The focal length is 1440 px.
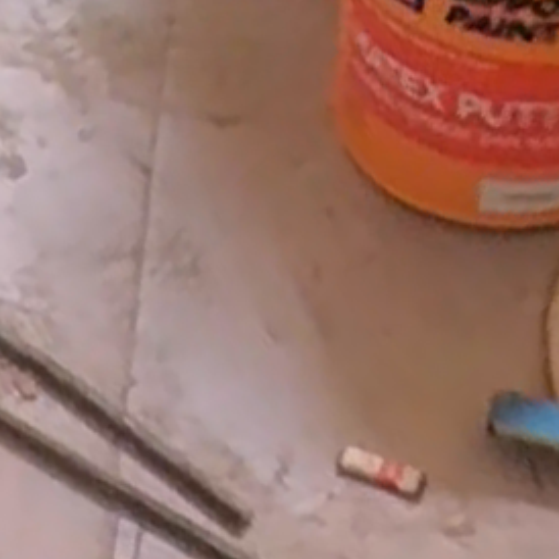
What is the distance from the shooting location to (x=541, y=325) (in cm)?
62.1

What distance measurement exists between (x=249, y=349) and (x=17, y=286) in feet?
0.339

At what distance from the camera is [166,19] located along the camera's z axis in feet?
2.374

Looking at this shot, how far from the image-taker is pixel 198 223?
0.637 metres

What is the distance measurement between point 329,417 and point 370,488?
3.4 cm

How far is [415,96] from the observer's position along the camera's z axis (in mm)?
617

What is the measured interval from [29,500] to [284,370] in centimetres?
11.8

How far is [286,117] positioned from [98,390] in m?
0.171

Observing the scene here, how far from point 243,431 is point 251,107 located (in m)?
0.179

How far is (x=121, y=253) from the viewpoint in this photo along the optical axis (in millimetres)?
624

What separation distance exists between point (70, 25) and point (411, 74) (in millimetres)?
196

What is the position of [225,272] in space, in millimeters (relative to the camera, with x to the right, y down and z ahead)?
(-24, -3, 625)

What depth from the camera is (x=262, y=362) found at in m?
0.597

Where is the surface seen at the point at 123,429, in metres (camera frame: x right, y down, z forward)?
(-0.063, 0.061, 0.581)

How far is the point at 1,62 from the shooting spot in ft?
2.272

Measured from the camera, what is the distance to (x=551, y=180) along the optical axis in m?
0.628

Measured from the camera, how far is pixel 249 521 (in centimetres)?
56.0

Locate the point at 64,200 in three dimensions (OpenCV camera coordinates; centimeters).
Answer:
(-9.7, -3.5, 64.1)
